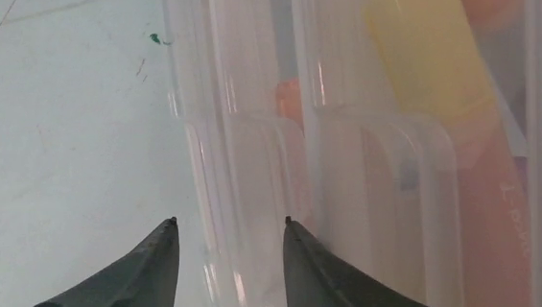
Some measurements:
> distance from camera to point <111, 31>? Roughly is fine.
About 22 centimetres from the camera.
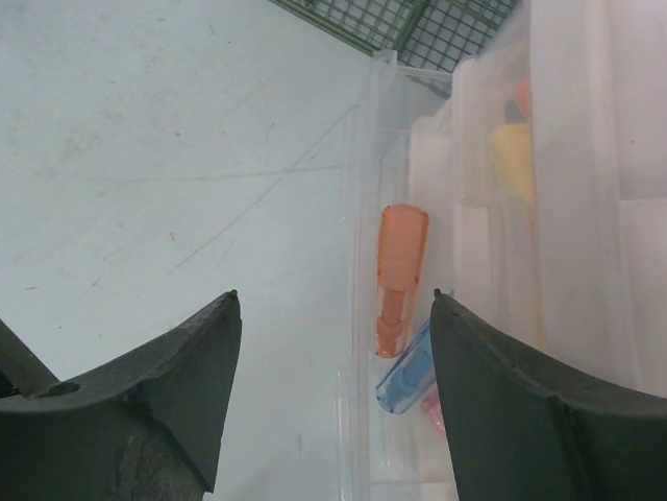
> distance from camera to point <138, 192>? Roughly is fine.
About 32 centimetres from the camera.
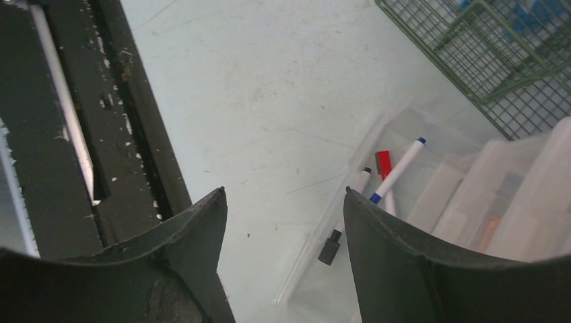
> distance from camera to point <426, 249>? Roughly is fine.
About 8 centimetres from the camera.
